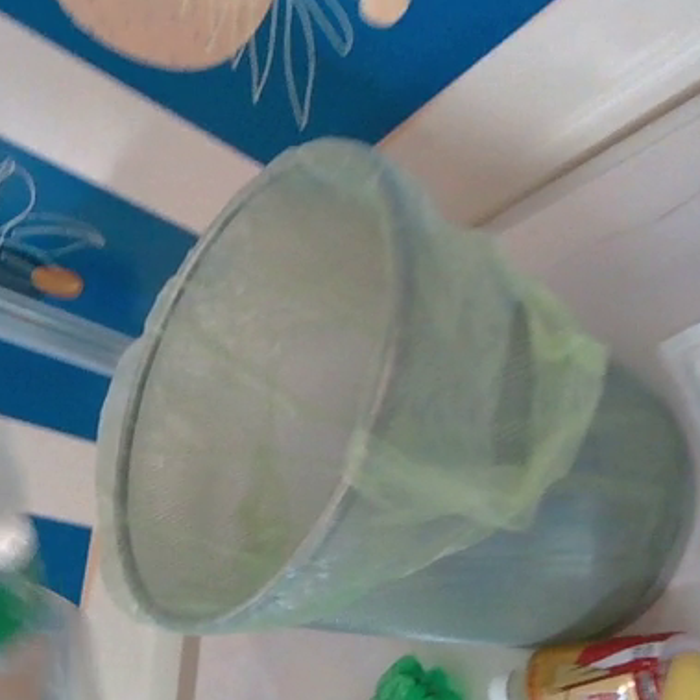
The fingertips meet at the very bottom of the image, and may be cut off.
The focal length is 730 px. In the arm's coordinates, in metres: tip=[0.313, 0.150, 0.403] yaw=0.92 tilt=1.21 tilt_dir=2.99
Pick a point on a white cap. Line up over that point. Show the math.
White cap: at (499, 689)
Spot straight below the gripper: right of the image
Gap right in the image ≈ -0.231 m
Gap up in the image ≈ 0.062 m
Image right, in the arm's axes = (cos(yaw), sin(yaw)) = (cos(0.92), sin(0.92)) = (0.606, 0.796)
Image up, in the arm's axes = (-sin(yaw), cos(yaw)) = (-0.796, 0.606)
Move = gap right * image right + gap up * image up = -0.231 * (0.606, 0.796) + 0.062 * (-0.796, 0.606) = (-0.189, -0.146) m
New position = tip + move = (0.313, 0.150) + (-0.189, -0.146) = (0.124, 0.004) m
Length of the move = sqrt((-0.189)^2 + (-0.146)^2) = 0.239 m
Already lined up (within 0.02 m)? 0.239 >= 0.02, so no
